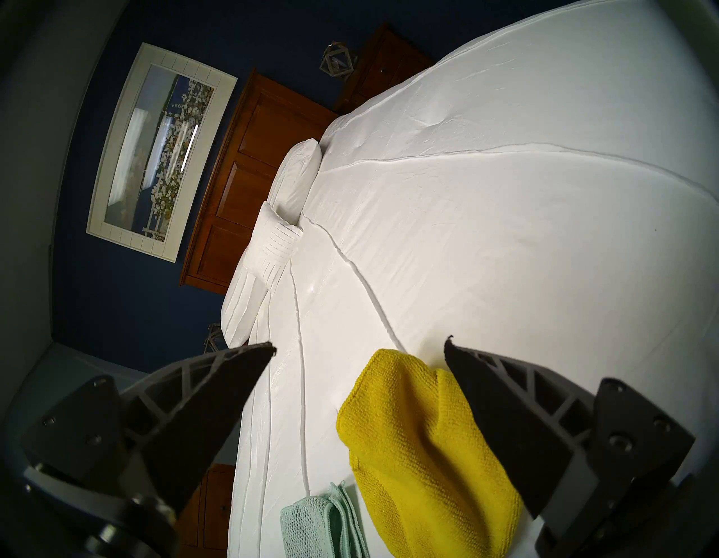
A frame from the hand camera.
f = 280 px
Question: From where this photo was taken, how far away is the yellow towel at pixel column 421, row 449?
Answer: Looks like 152 millimetres.

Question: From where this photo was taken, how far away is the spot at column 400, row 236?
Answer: Looks like 372 millimetres.

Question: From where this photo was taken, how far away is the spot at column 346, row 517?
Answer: Looks like 222 millimetres.

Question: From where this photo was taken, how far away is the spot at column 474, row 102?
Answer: Looks like 335 millimetres.

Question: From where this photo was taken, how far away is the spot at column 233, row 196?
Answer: Looks like 1922 millimetres.

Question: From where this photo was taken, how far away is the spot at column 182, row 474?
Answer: Looks like 61 millimetres.

